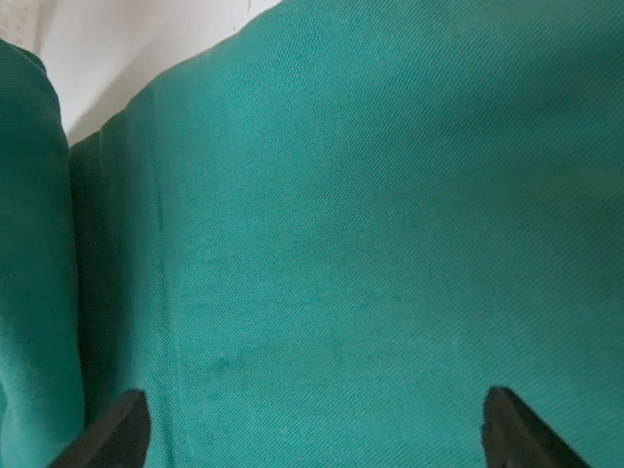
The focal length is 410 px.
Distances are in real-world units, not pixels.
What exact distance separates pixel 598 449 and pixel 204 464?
6.94 inches

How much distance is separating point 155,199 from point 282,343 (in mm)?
121

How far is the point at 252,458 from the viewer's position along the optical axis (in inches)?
8.20

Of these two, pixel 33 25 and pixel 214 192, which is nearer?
pixel 214 192

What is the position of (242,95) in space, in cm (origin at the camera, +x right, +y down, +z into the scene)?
(-3.5, -6.7, 20.1)

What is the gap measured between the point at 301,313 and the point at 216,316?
53mm

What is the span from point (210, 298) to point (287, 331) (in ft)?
0.167

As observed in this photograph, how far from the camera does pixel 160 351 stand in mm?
246

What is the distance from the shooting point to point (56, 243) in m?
0.230

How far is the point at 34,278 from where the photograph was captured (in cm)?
21.4

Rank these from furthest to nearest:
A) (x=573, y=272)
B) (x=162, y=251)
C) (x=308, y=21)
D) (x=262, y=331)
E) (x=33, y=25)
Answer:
(x=33, y=25), (x=162, y=251), (x=262, y=331), (x=308, y=21), (x=573, y=272)

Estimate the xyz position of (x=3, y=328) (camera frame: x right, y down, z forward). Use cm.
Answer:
(-15.0, 4.2, 20.3)

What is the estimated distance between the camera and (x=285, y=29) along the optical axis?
17.6 centimetres

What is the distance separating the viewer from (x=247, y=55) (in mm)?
190

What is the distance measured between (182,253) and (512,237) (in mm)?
171

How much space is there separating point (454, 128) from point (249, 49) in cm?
10.3

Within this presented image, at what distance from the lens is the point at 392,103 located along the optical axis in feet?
0.545

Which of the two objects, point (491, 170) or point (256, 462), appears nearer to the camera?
point (491, 170)

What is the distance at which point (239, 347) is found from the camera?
0.699ft

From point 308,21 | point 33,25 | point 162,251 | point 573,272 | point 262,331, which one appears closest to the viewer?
point 573,272

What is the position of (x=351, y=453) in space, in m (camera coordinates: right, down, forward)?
(0.016, 0.084, 0.181)

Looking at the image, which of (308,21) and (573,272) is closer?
(573,272)

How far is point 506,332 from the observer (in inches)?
5.84
